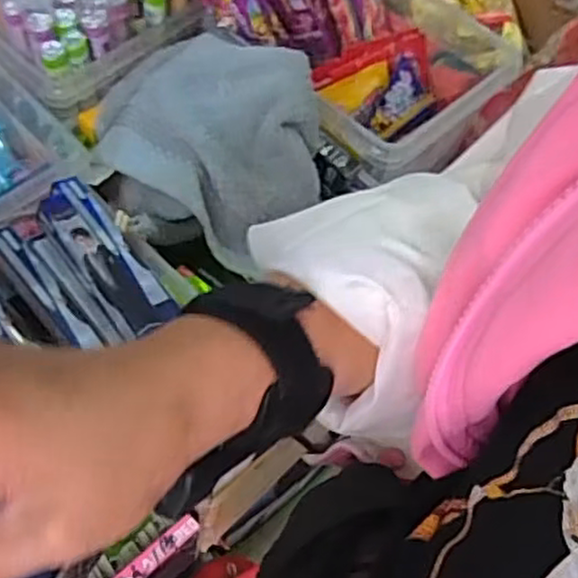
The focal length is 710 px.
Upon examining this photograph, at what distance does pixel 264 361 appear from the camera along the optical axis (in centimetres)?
24.2

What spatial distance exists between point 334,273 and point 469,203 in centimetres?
8.0

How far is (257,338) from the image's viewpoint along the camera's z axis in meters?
0.244

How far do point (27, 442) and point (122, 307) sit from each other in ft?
0.817

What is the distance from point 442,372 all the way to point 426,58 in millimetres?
460

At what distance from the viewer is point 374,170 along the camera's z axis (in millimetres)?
547

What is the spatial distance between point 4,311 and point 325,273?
243 mm

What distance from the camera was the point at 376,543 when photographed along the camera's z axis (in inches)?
12.33

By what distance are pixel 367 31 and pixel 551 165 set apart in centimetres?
47.7

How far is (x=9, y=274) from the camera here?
0.443 meters

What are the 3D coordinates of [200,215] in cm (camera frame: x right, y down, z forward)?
(-6.3, -4.7, 50.4)

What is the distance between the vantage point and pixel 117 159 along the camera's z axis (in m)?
0.514

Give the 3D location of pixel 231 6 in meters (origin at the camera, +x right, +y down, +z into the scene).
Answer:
(-0.043, -0.190, 0.540)

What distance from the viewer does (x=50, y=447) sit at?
0.615 feet

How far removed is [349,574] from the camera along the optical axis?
1.040ft

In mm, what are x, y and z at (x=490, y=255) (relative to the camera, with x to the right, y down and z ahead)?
(58, -8, 223)

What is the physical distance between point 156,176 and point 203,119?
0.158ft

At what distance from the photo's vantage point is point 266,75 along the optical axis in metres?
0.491
